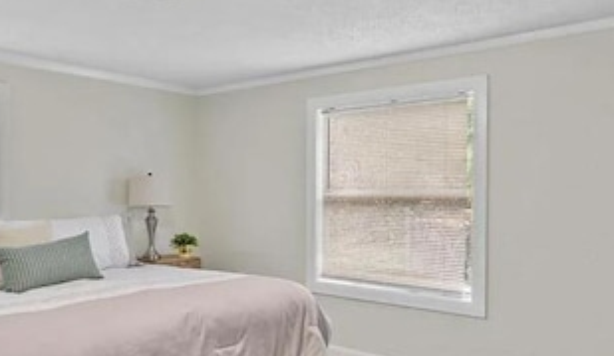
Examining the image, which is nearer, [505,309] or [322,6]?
[322,6]

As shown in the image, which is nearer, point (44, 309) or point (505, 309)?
point (44, 309)

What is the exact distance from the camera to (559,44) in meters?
3.72

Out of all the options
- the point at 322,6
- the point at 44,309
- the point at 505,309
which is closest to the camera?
the point at 44,309

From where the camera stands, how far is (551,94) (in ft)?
12.3

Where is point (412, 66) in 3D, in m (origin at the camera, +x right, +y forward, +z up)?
(0.69, 4.32, 0.73)

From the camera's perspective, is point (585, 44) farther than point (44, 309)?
Yes

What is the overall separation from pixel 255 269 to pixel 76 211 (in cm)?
152

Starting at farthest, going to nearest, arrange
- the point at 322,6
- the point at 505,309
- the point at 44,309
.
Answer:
1. the point at 505,309
2. the point at 322,6
3. the point at 44,309

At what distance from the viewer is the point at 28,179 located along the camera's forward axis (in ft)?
14.1

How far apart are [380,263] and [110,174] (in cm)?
221

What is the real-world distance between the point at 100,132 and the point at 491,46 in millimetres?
2880

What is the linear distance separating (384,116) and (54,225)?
93.8 inches

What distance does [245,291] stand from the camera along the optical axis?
10.6ft

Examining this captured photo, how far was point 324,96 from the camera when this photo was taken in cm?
473

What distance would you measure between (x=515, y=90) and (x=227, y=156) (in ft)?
7.96

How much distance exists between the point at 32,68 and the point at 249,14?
1922mm

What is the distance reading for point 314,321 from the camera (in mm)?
3476

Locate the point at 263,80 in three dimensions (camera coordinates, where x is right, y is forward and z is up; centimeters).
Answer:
(-37, 507, 77)

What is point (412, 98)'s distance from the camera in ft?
14.2

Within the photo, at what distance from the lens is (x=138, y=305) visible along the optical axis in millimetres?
2818

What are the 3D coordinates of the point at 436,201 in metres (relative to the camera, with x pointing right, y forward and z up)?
(0.84, 4.25, -0.17)

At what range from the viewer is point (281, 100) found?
16.4ft
